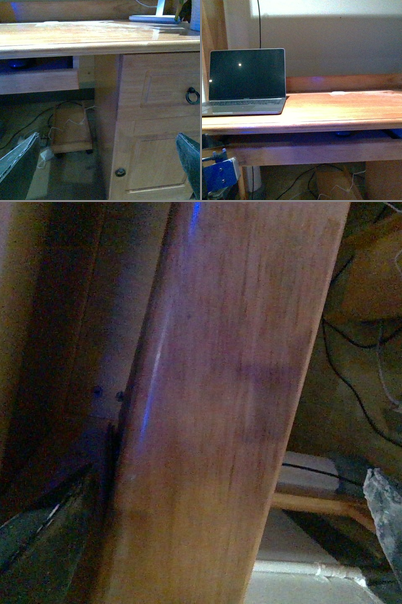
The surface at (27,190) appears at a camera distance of 84mm.
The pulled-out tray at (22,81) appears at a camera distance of 366mm.
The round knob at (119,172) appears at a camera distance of 615mm.
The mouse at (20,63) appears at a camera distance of 363mm.
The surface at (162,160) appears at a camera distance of 610mm.
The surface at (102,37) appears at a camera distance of 406mm.
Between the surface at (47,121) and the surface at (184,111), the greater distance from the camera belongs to the surface at (47,121).
